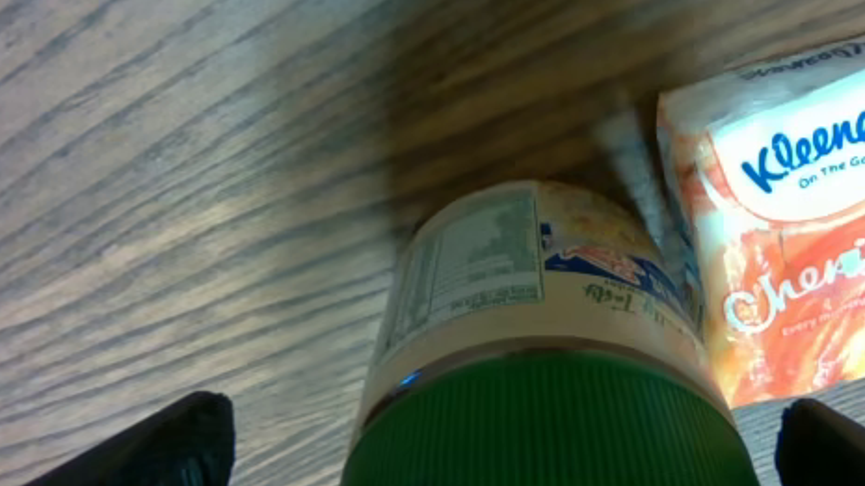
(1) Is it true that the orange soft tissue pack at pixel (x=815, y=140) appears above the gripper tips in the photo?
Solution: yes
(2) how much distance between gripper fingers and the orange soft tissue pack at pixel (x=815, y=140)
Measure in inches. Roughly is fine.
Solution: about 3 in
